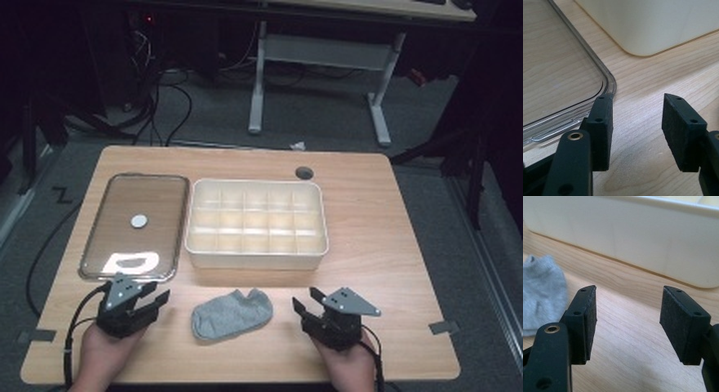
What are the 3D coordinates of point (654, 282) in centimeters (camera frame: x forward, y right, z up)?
(18.2, 3.3, 1.2)

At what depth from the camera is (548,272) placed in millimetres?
167

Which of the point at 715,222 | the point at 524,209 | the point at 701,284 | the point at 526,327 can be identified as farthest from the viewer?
the point at 524,209

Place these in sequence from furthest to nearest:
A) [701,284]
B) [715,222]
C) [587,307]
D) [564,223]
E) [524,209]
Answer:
1. [524,209]
2. [564,223]
3. [701,284]
4. [715,222]
5. [587,307]

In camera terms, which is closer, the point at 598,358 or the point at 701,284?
the point at 598,358

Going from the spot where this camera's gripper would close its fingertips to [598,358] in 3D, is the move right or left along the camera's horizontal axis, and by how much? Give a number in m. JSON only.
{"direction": "left", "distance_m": 0.021}

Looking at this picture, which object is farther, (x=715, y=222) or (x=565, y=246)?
(x=565, y=246)

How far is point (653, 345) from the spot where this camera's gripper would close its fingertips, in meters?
0.046

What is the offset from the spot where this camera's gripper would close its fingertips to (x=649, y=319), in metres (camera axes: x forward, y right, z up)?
(0.040, 0.019, -0.015)

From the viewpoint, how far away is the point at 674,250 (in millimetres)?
153

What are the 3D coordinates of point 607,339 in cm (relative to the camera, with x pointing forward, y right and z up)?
(14.1, -1.1, -3.6)

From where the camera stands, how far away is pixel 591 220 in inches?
7.04

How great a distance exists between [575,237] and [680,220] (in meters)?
0.127

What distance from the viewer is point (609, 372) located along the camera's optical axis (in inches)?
4.91

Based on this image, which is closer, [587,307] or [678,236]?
[587,307]

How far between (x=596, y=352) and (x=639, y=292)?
2.81 inches

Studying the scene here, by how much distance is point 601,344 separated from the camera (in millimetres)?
139

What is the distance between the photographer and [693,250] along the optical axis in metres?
0.145

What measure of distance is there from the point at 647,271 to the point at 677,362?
98 millimetres

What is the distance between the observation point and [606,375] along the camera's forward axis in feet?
0.405

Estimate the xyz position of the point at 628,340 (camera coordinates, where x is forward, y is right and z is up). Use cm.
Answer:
(14.1, 0.6, -3.6)

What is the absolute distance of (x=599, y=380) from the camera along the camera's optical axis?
121 millimetres

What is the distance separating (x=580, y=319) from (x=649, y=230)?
0.368ft

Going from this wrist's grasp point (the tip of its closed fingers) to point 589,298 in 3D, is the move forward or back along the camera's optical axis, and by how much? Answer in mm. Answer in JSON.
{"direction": "back", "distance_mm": 29}

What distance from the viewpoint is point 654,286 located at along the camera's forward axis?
0.179m

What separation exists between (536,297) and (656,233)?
0.122m

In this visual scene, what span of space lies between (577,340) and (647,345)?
0.079 meters
